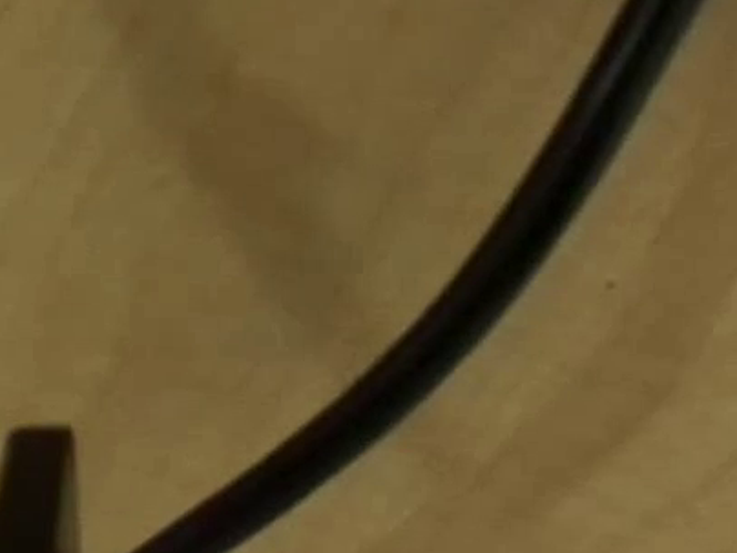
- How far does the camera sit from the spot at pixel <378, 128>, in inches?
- ~7.0 inches
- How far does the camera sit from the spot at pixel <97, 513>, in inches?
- ~8.2 inches
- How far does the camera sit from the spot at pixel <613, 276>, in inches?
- ~7.4 inches
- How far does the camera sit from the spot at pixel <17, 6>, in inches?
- ~6.6 inches
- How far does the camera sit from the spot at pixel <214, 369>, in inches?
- ~7.7 inches
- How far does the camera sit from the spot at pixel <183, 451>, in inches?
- ~8.0 inches
